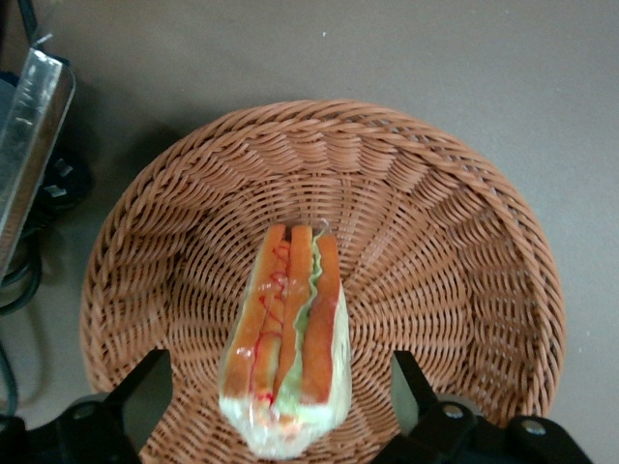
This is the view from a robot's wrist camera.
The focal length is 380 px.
- How far away from the viewer does the spot at pixel (215, 363) sit? Measure in cm. Answer in a sentence.
- Looking through the camera, the spot at pixel (215, 363) is about 27.6 cm away.
- Is the spot at pixel (283, 429) located more distant from the camera compared to the spot at pixel (568, 223)? (yes/no)
- no
- What's the distance from my viewpoint to the spot at pixel (132, 194)? Measure in cm. Answer in a sentence.
- Along the camera's viewing axis, the spot at pixel (132, 194) is 21.0 cm out.
- Is the spot at pixel (290, 436) more remote from the camera than the spot at pixel (259, 147)? (yes/no)
- no
- How far away from the viewer does the spot at pixel (99, 382) sit? Measure in cm. Answer in a sentence.
- The spot at pixel (99, 382) has a depth from the camera of 23.3 cm.
